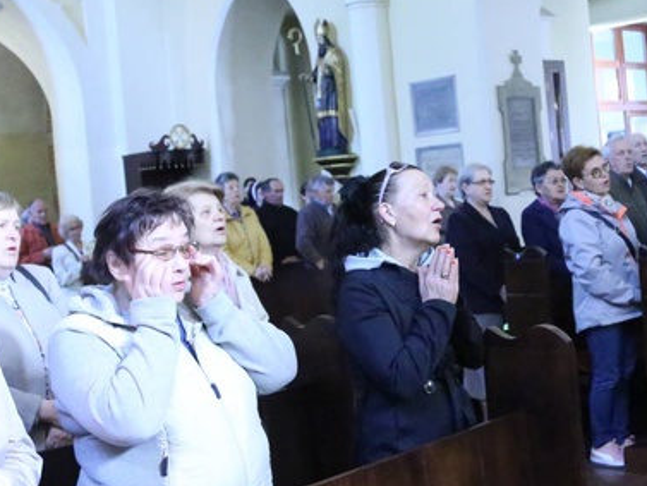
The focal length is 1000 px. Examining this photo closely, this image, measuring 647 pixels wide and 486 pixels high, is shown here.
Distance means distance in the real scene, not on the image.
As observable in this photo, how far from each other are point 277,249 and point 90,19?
4.38m

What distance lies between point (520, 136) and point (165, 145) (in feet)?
13.6

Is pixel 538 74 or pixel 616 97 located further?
pixel 616 97

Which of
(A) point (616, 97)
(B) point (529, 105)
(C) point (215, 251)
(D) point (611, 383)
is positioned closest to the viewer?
(C) point (215, 251)

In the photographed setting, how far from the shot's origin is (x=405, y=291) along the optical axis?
2445mm

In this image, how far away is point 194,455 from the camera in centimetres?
199

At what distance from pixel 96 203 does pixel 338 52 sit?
3279 mm

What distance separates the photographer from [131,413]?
1.86 m

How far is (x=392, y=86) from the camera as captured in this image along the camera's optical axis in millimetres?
9567

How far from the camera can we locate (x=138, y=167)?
1112cm

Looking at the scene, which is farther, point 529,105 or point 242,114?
point 242,114

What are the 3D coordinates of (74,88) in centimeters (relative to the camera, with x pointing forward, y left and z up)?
(1104, 271, 169)

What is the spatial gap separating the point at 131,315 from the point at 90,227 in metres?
9.84

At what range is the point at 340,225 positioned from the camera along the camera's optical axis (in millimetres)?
2534

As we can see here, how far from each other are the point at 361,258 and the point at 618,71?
41.8 feet

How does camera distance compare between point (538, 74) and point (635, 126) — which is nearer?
point (538, 74)

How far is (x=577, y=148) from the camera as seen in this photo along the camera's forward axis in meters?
4.65

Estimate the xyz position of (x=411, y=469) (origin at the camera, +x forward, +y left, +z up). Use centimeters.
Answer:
(219, -19, -49)

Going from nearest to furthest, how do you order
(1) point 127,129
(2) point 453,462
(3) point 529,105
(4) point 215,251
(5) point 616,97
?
(2) point 453,462 < (4) point 215,251 < (3) point 529,105 < (1) point 127,129 < (5) point 616,97

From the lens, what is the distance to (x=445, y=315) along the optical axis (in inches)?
91.8

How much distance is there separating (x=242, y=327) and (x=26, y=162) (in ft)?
42.7

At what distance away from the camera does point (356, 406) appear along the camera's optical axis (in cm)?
254

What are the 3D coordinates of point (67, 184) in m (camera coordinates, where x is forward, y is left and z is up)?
(11.34, 2.85, 0.66)
